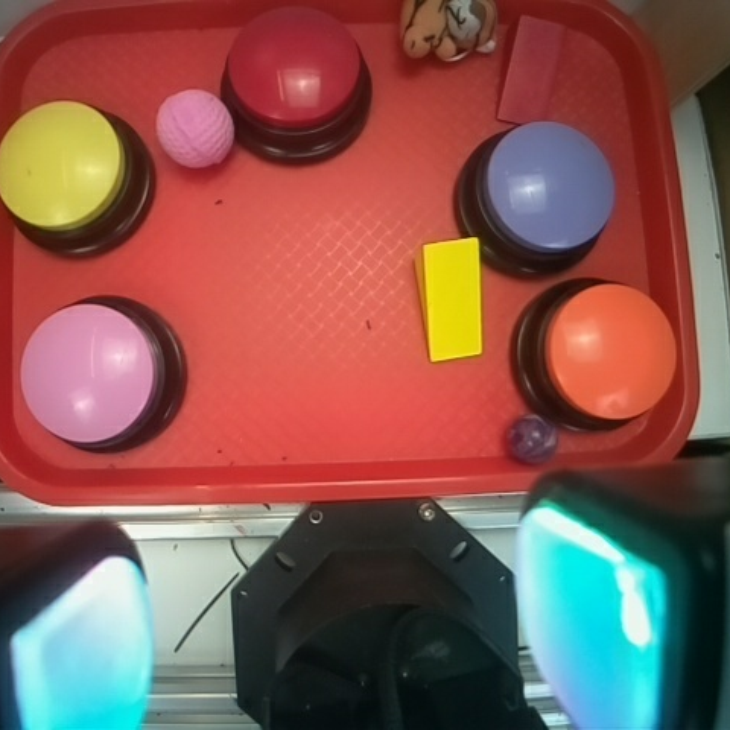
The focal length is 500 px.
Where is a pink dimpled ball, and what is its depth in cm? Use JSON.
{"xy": [195, 128], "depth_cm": 25.9}
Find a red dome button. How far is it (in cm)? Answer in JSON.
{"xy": [295, 73], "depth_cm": 25.8}
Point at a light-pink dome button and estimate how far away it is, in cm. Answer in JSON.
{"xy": [96, 373], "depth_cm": 24.3}
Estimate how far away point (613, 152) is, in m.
0.30
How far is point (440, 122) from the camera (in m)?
0.29
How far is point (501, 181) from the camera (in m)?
0.26
